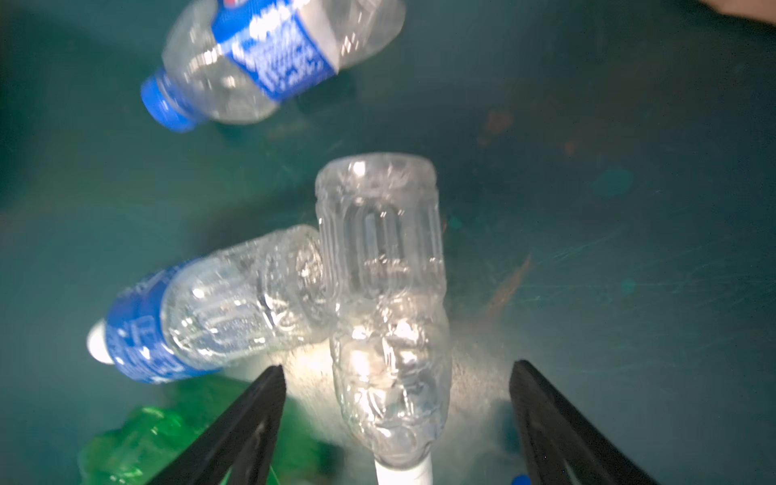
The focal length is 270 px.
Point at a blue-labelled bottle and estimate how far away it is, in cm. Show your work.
Position in the image: (235, 304)
Opposite edges: (194, 260), (224, 365)
Size in the image = sqrt((224 - 194)^2 + (365 - 260)^2) = 109 px
True size ≈ 5.6 cm
Distance from the camera = focal length * true size / size in the image = 270 * 5.6 / 109 = 13.9 cm
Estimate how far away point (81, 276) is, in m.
0.23
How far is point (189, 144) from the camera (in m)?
0.20
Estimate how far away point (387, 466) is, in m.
0.13
